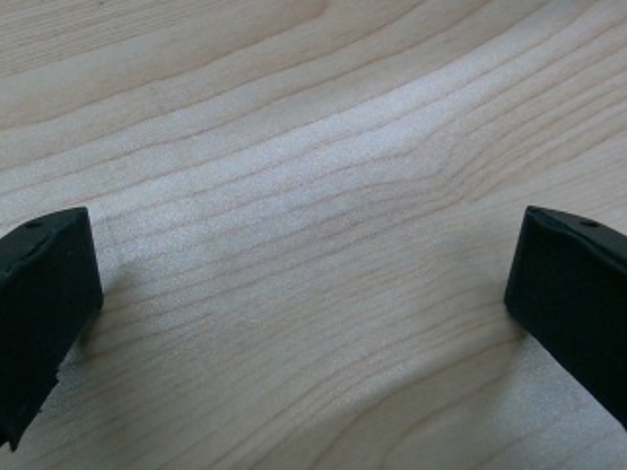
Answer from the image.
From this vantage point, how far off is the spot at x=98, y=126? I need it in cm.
11.5
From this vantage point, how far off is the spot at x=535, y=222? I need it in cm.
8.5
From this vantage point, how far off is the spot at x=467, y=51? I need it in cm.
14.1
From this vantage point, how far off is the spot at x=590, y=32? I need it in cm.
15.0
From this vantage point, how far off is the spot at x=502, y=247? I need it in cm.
11.5
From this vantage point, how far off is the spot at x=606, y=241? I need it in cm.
7.5
